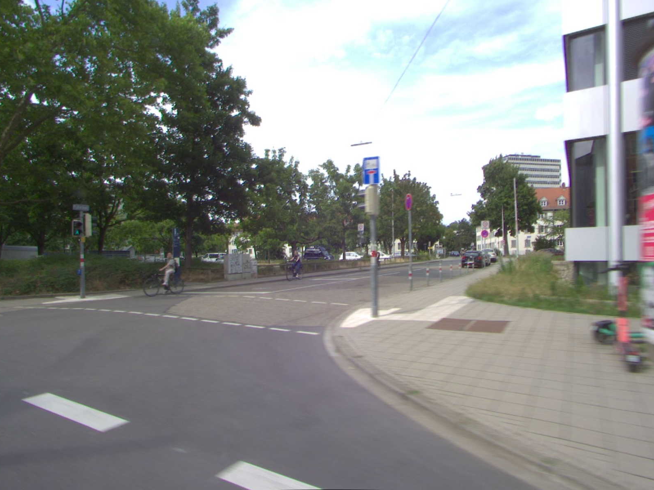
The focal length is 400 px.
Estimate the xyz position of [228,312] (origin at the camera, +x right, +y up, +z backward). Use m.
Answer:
(-2.57, -1.71, -10.43)

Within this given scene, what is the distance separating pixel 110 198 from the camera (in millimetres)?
26769

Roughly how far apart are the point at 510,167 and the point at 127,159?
72250 mm

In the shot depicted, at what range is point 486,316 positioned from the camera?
879cm

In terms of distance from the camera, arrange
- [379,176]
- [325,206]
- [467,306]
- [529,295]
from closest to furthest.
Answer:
[379,176], [467,306], [529,295], [325,206]

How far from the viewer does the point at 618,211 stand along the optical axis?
10.7 metres

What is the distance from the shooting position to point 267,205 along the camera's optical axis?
95.8 ft

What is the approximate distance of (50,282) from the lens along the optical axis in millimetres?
16191

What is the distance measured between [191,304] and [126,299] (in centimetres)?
380

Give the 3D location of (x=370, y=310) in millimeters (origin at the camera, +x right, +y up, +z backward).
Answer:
(1186, -1701, -10765)

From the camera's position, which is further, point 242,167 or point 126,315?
point 242,167

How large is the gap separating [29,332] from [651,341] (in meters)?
10.4

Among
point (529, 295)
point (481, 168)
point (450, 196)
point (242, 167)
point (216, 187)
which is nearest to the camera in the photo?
point (529, 295)

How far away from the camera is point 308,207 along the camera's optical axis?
34.0 metres

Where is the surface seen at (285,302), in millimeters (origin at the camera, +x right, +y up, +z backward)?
(-1301, -1741, -12543)

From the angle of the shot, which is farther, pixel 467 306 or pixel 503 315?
pixel 467 306

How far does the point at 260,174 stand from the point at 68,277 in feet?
39.8

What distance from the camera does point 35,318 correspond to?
32.2 ft

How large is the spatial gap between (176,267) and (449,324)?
12.3m

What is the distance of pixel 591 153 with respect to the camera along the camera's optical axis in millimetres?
16850

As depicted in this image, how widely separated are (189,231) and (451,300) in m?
18.1

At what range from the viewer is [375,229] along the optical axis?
41.1 meters
